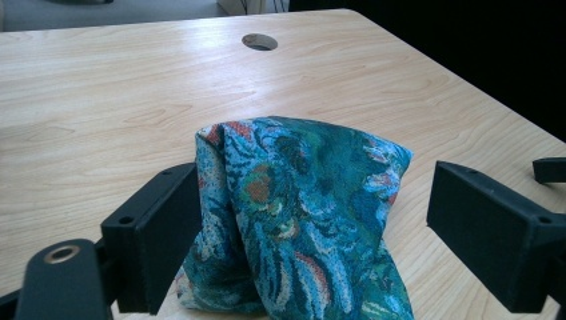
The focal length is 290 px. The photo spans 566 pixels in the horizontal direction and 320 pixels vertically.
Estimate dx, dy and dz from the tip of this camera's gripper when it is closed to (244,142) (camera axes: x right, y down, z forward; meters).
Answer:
(-0.025, -0.015, 0.003)

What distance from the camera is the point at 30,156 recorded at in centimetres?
21.4

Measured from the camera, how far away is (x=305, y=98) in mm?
325

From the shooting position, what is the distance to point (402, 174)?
0.188 metres

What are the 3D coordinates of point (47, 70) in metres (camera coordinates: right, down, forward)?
(-0.233, -0.089, 0.284)

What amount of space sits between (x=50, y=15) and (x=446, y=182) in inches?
77.16

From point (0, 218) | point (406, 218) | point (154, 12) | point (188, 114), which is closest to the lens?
point (0, 218)

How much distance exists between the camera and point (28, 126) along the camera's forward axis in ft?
0.768

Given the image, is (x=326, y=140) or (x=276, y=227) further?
(x=326, y=140)

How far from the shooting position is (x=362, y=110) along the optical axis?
32.8cm

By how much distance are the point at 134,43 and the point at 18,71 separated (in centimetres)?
11.6

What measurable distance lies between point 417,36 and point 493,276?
120.1 cm

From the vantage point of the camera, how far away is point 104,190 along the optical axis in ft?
0.676

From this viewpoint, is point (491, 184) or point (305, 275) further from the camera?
point (305, 275)

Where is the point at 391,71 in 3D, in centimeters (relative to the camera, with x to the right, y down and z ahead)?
(15.2, -12.4, 40.3)

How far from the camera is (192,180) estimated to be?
0.090 meters

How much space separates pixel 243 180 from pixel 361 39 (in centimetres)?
42.5

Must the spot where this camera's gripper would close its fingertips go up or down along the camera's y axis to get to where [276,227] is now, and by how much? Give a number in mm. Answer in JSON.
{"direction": "down", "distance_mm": 19}

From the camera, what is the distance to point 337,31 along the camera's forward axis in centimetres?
46.7

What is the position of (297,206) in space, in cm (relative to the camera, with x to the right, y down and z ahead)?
(0.6, 1.9, 12.2)

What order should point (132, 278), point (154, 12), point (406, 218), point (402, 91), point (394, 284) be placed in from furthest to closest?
1. point (154, 12)
2. point (402, 91)
3. point (406, 218)
4. point (394, 284)
5. point (132, 278)

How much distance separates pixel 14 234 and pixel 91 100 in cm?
13.5

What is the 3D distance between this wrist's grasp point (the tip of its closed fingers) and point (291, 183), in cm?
1.3

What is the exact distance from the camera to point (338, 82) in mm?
361

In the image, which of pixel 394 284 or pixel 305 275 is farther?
pixel 394 284

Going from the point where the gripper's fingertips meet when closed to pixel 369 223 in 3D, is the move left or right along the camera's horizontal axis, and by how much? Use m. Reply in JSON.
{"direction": "right", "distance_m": 0.036}

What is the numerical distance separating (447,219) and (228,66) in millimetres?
309
